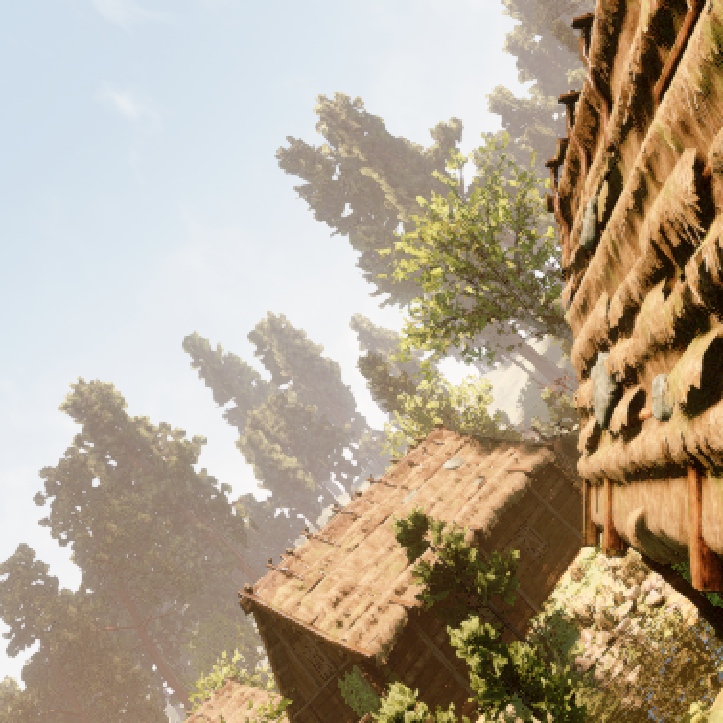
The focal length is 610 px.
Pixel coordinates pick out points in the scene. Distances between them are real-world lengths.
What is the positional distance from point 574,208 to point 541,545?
58.8 ft

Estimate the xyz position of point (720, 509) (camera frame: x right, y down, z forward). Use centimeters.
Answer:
(281, 111, 484)

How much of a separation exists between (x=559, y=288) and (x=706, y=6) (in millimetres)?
26260

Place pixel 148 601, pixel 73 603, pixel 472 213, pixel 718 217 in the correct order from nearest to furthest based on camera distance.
pixel 718 217
pixel 472 213
pixel 73 603
pixel 148 601

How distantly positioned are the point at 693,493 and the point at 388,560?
63.9ft

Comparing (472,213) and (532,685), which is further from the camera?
(472,213)

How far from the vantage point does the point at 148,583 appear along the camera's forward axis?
7767 cm

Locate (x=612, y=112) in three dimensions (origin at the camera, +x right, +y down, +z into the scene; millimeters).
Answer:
(2990, -2966, 6736)

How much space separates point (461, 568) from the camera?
19.9 meters

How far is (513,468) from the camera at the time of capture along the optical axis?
2679 centimetres

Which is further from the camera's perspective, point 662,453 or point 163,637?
point 163,637

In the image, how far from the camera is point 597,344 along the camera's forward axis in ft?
31.3

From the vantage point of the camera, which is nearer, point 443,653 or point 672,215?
point 672,215

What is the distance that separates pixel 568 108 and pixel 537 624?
17.1 meters

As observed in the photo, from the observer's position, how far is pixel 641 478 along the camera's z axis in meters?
7.41

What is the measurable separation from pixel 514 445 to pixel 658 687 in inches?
562

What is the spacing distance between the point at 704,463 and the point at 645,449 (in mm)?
1507

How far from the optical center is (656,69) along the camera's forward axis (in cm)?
540

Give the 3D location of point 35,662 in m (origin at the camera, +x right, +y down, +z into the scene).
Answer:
(-35.16, 31.85, 75.10)

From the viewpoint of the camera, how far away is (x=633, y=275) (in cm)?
638

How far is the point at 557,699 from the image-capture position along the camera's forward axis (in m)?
12.1

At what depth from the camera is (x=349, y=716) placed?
2296 centimetres

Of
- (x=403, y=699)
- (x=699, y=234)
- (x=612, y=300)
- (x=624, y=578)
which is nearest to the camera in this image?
(x=699, y=234)
